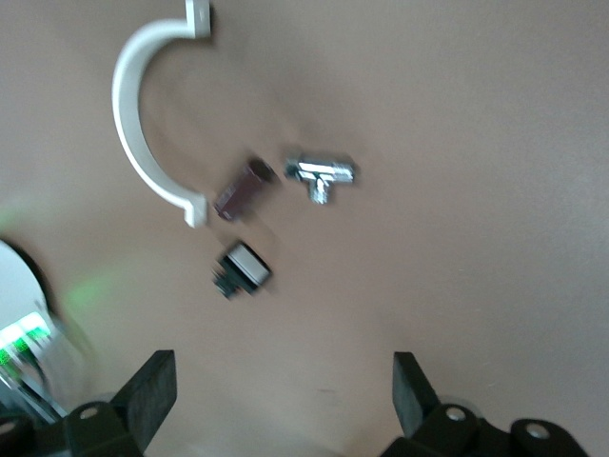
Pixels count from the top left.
The white curved clip — how far ahead of the fingertips along the approach axis?
A) 162 mm
B) 90 mm
A
To aim at the white curved clip, where should the TCP go, across and up or down?
A) 116 mm left, 216 mm up
B) 116 mm left, 216 mm down
C) 116 mm right, 216 mm down
D) 116 mm right, 216 mm up
A
